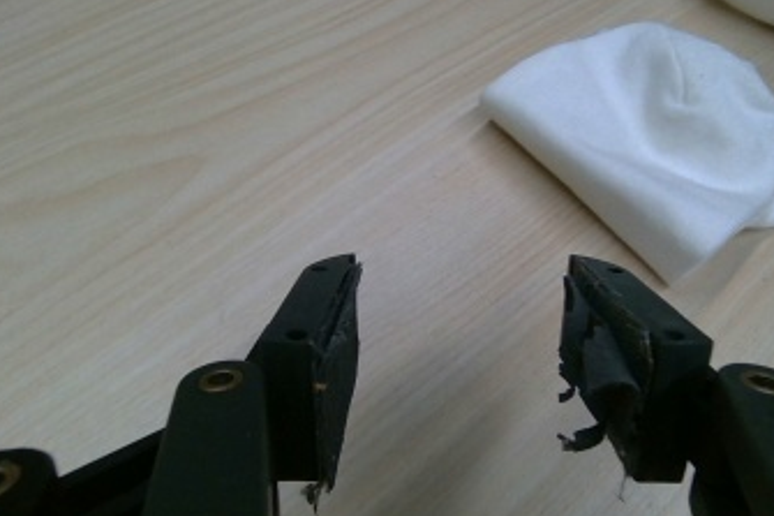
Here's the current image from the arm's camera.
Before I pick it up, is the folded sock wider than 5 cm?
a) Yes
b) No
a
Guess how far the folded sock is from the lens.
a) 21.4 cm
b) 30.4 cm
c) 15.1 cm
c
